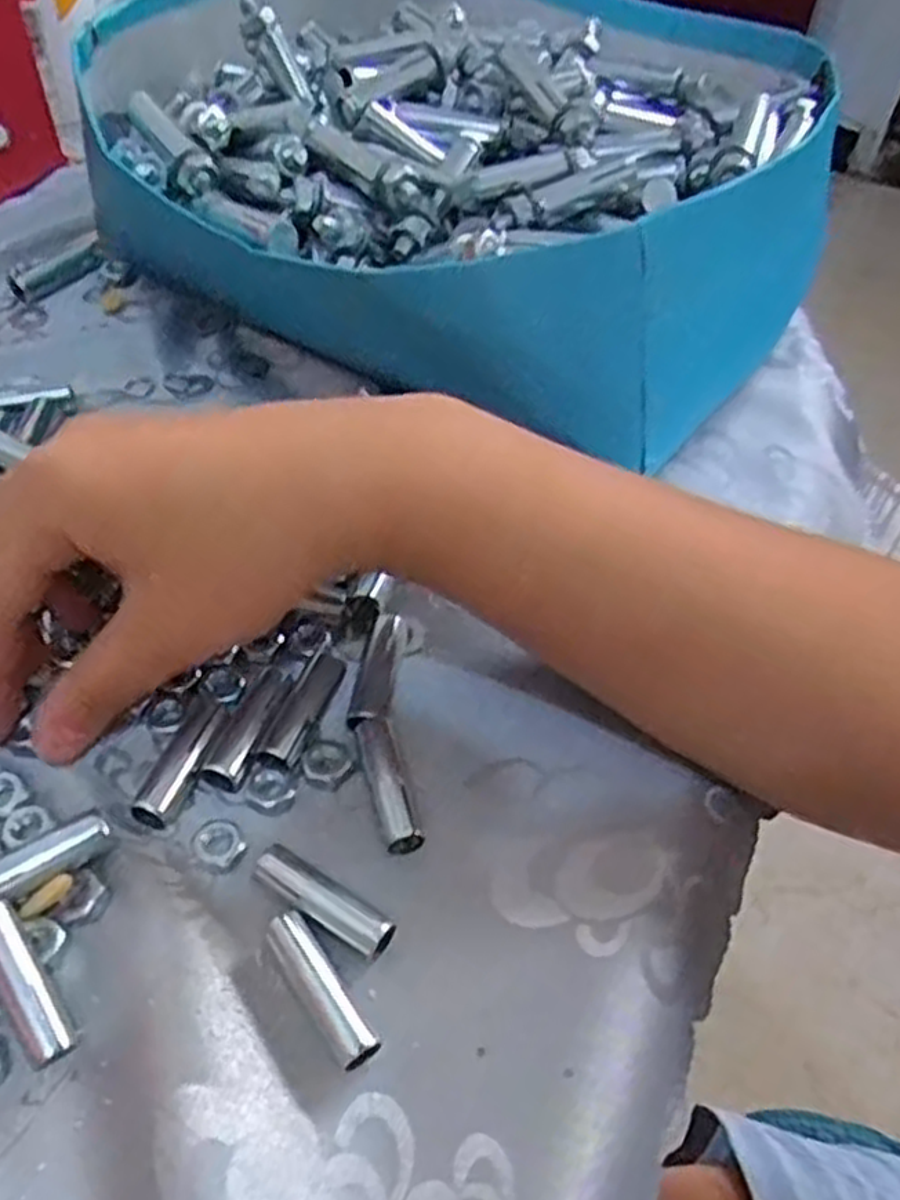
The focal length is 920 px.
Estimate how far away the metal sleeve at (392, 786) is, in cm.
26.0
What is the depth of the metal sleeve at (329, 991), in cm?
22.4
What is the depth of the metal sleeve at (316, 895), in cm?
23.9
